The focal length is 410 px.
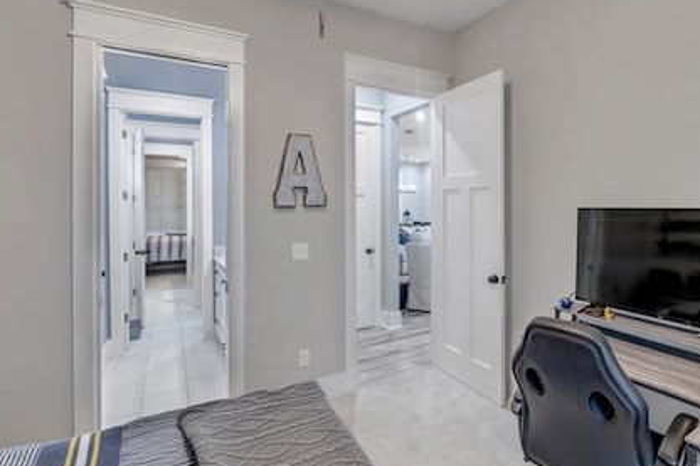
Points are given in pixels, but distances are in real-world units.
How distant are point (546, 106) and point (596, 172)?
0.61 meters

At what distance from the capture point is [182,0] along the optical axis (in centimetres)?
268

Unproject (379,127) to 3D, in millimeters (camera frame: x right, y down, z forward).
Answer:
(373, -1213, 4646)

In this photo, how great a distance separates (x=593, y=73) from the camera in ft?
7.31

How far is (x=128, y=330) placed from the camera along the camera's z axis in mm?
4567

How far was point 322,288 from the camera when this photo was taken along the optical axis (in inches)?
122

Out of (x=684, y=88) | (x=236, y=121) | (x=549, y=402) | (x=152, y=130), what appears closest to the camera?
(x=549, y=402)

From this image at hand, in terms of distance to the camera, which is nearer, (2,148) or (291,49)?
(2,148)

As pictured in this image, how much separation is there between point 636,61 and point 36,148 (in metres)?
3.22

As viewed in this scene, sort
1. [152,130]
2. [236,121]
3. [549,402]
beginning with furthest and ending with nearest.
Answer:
[152,130] > [236,121] > [549,402]

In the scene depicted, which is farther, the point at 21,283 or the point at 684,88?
the point at 21,283

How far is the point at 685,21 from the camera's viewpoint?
1750 millimetres

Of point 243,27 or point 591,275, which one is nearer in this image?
point 591,275

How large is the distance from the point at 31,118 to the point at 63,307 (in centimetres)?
100

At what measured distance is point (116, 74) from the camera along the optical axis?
4.21 meters

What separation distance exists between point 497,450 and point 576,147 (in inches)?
73.5

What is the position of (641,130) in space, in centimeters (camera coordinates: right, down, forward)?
(157, -55, 197)

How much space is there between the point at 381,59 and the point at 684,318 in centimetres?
263

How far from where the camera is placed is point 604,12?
2.14 meters

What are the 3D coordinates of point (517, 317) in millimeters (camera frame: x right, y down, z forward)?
(1228, 603, 2859)

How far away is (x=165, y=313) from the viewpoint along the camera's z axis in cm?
581

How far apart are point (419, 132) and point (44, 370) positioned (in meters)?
5.79

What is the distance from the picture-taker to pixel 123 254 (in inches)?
171
